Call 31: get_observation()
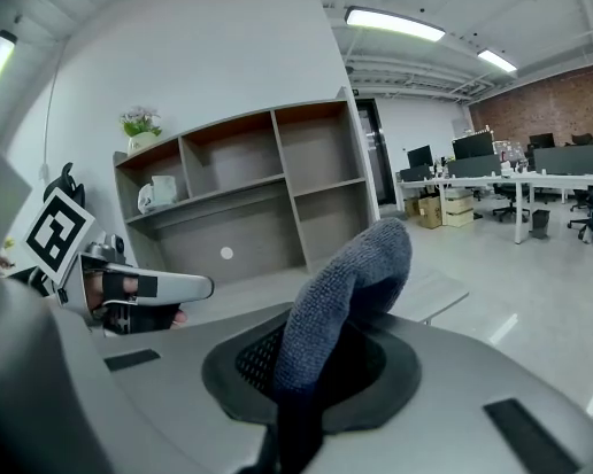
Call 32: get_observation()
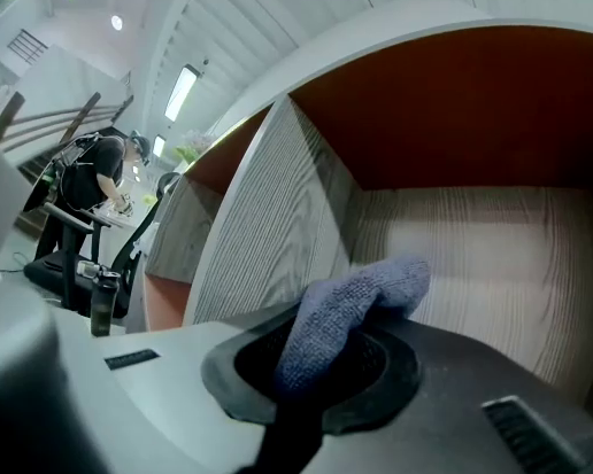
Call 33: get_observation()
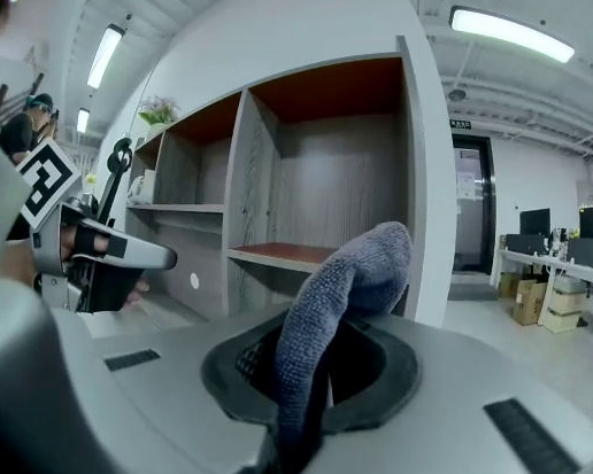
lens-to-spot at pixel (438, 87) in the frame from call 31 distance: 82 inches.
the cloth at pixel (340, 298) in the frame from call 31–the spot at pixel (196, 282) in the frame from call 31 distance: 6 inches.
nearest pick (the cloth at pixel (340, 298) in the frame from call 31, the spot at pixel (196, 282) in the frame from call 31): The cloth at pixel (340, 298) in the frame from call 31.
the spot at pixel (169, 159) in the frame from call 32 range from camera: 135 inches.
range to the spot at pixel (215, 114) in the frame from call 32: 78 inches.
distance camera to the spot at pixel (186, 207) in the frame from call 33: 12 inches.
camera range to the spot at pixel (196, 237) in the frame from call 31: 26 inches.
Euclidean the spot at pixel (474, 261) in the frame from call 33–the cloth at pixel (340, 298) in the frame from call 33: 129 inches.
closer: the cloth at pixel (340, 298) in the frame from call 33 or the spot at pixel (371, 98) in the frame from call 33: The cloth at pixel (340, 298) in the frame from call 33.
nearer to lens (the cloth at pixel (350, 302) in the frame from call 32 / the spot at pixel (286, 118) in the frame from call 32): The cloth at pixel (350, 302) in the frame from call 32.
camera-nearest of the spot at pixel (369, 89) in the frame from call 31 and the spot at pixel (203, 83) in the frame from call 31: The spot at pixel (203, 83) in the frame from call 31.
